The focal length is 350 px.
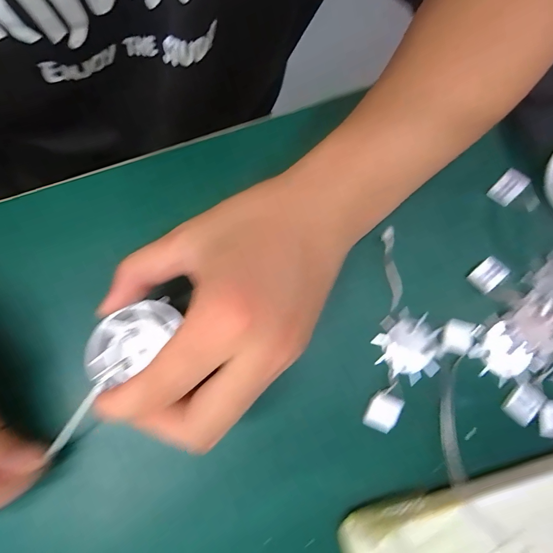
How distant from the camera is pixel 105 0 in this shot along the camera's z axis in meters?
0.19

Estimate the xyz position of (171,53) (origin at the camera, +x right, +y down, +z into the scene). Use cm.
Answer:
(-6.4, -13.7, 21.4)

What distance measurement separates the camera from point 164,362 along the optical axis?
147mm

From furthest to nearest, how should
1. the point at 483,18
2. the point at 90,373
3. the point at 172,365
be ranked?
the point at 483,18
the point at 90,373
the point at 172,365

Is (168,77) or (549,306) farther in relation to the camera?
(168,77)

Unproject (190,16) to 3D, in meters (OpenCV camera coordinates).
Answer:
(-0.051, -0.153, 0.206)

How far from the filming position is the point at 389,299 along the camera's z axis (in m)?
0.22

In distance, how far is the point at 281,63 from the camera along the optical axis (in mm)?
309

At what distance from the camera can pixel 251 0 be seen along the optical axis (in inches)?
8.39

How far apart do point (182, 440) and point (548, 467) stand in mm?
192

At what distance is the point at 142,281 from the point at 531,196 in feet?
0.81

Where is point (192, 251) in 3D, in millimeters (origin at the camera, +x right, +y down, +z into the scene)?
(-40, -12, 168)

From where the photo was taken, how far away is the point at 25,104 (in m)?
0.24

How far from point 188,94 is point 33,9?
9.8 centimetres

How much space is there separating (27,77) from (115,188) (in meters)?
0.08

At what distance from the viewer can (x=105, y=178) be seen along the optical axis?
25.3cm

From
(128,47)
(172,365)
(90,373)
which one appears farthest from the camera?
(128,47)

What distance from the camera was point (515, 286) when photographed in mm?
220

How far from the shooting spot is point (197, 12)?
0.21 meters

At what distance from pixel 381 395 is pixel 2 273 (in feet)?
0.86

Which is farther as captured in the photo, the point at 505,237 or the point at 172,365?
the point at 505,237

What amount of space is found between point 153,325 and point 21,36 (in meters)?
0.17

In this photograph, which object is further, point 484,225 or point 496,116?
point 484,225
